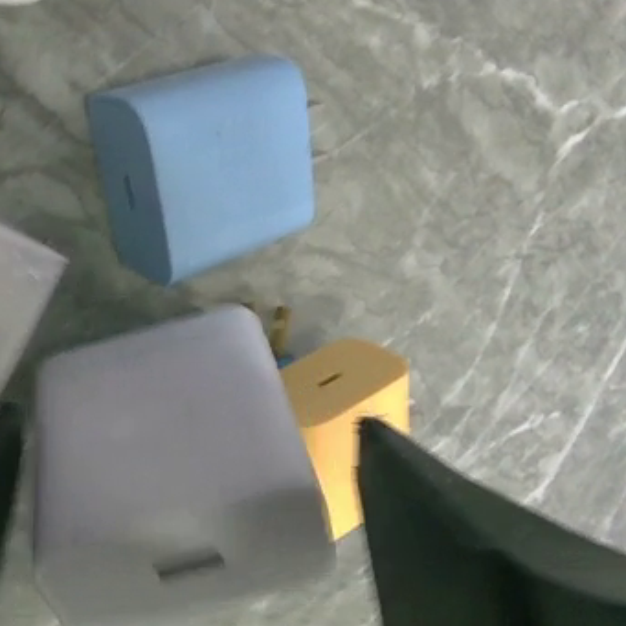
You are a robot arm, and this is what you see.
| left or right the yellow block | Right. |
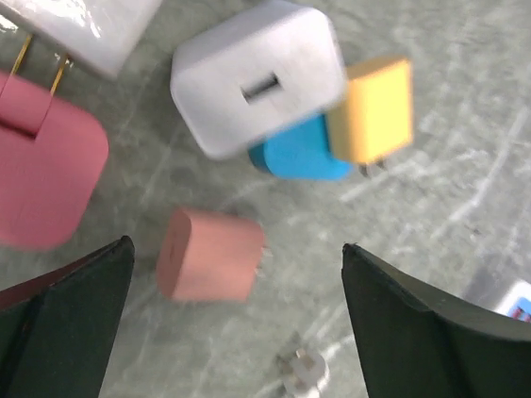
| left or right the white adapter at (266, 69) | Right. |
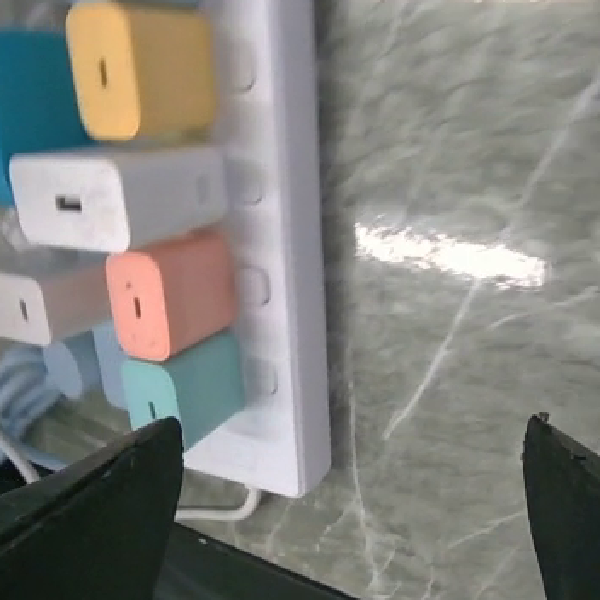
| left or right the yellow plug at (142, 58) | Left. |
